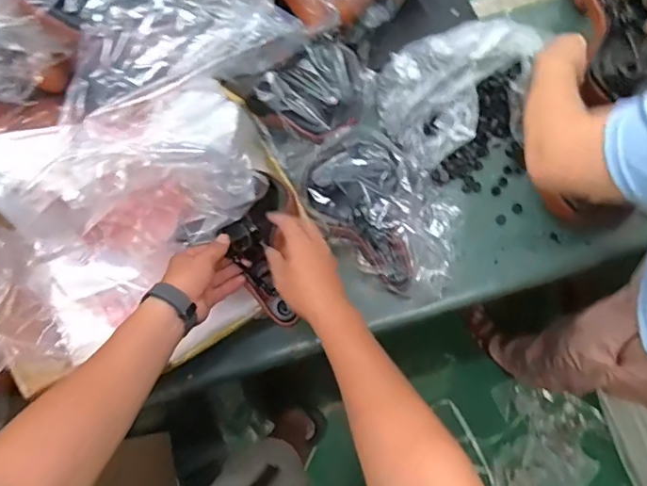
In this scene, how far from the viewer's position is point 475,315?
4.943 ft

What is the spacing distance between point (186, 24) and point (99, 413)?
47.7cm

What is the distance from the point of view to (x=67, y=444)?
492 mm

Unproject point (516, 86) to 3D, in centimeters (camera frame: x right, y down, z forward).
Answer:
(32.8, -26.5, 89.4)

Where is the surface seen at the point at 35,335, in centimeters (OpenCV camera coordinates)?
(-37.4, 12.2, 70.9)

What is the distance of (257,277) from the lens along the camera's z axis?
757 millimetres

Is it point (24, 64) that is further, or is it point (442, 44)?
point (442, 44)

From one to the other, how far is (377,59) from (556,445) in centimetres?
109.4

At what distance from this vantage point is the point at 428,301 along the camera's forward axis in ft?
2.802

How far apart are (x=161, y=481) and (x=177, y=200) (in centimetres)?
65.3

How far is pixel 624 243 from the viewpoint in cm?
80.2

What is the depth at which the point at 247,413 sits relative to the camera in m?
1.508

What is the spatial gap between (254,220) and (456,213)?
0.341 meters

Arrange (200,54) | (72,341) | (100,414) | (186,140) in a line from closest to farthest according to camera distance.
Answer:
(100,414) → (186,140) → (200,54) → (72,341)

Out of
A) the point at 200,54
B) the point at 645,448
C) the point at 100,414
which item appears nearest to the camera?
the point at 100,414

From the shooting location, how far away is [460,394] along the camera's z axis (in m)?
1.443

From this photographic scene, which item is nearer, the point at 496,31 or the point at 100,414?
the point at 100,414

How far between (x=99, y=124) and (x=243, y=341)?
15.30 inches

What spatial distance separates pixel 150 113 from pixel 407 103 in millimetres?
449

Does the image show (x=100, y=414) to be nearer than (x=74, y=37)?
Yes

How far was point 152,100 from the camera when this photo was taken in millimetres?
653

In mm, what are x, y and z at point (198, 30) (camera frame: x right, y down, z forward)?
(-158, -270, 703)

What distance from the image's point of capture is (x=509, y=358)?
4.433ft
